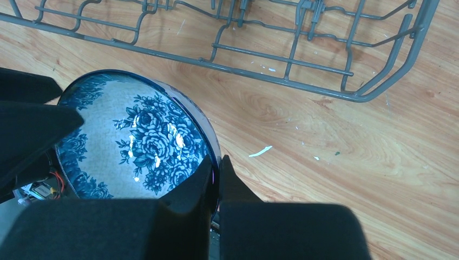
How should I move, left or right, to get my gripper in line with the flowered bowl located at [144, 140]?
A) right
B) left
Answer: B
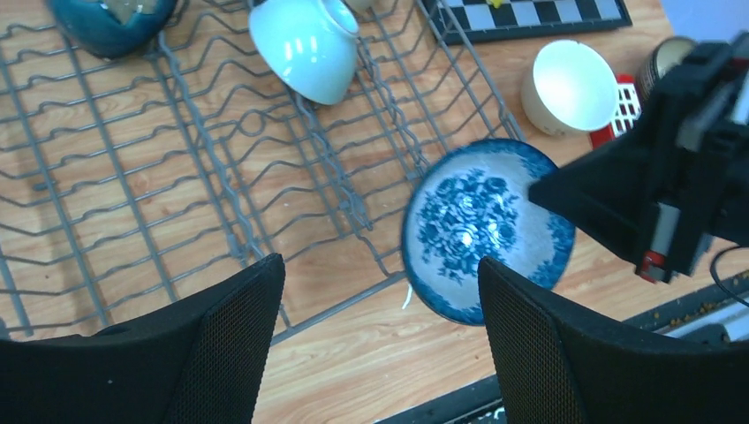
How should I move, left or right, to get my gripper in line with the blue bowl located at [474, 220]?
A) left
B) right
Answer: B
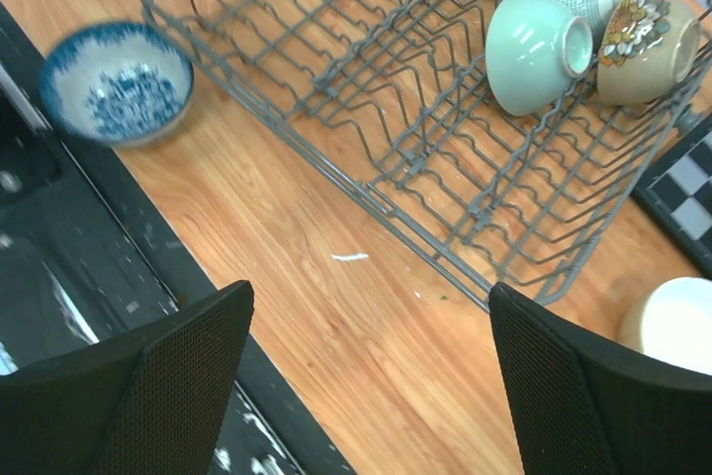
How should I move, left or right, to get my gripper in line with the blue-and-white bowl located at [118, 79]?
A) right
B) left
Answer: B
